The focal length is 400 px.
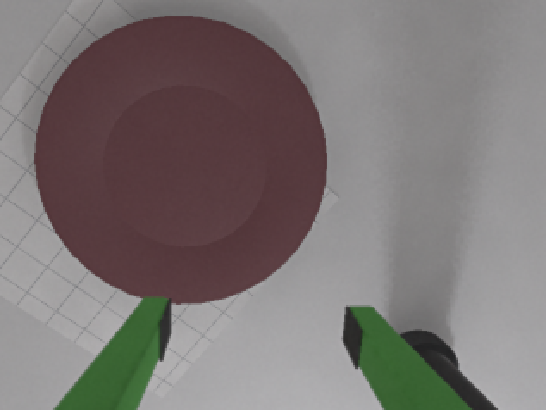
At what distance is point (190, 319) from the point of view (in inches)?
16.48

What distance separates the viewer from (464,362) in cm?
49.6

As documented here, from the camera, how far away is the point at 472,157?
17.23 inches

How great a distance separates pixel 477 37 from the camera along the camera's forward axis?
0.409 metres

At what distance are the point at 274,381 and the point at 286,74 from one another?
329 millimetres

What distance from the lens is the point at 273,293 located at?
0.431 meters

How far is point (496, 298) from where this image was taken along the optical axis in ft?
1.586

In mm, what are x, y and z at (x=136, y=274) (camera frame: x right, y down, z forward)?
(-135, 69, 384)

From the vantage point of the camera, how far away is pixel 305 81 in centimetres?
38.7

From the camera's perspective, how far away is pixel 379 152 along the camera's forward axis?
0.417m

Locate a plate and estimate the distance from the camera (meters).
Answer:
(181,159), 0.376 meters

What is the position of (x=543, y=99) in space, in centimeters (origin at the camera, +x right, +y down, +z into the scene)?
(27.1, -10.7, 43.7)
